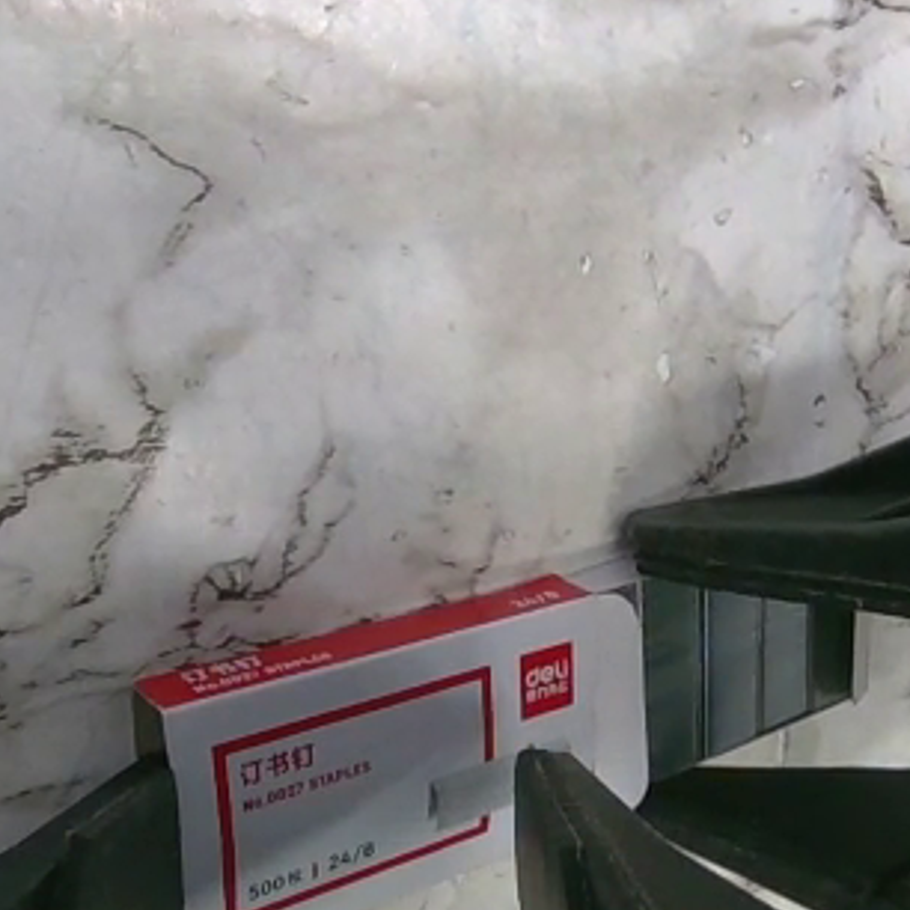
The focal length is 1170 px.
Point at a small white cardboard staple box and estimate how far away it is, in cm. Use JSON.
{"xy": [340, 762], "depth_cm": 15.3}
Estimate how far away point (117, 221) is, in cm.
12.5
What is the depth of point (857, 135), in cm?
18.5
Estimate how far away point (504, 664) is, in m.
0.16
